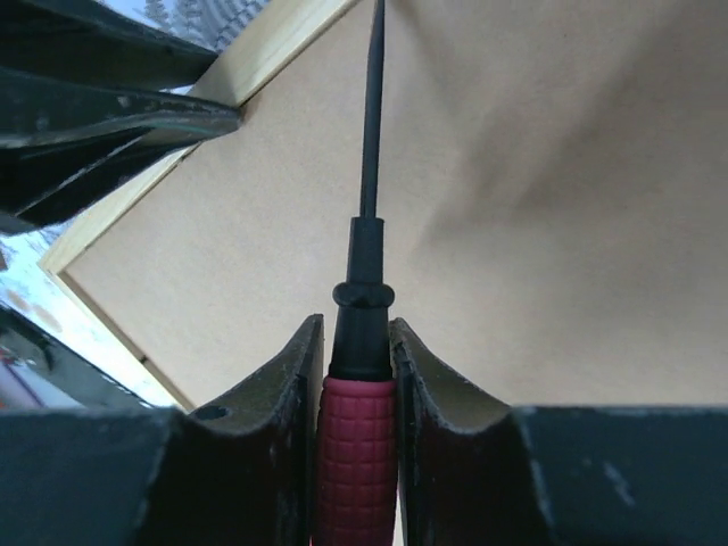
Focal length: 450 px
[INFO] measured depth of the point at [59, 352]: 45.4 centimetres
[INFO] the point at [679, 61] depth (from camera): 11.1 centimetres
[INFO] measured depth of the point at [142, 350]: 35.1 centimetres
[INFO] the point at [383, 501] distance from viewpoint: 10.3 centimetres
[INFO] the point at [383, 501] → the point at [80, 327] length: 39.2 centimetres
